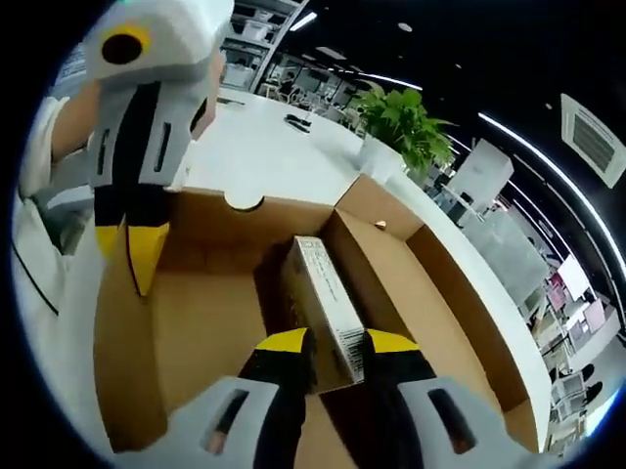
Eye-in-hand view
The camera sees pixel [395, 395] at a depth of 5.3 cm.
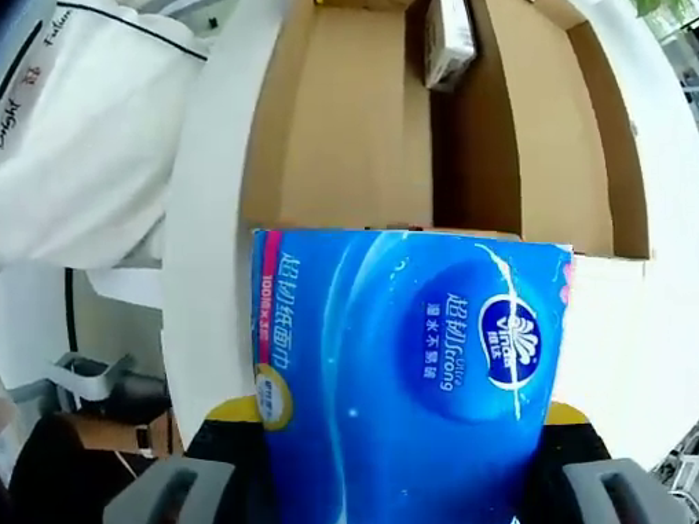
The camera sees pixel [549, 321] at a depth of 6.0 cm.
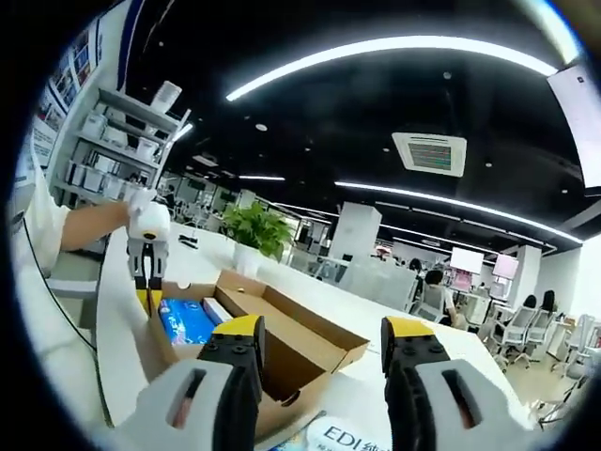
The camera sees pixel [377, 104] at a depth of 188.9 cm.
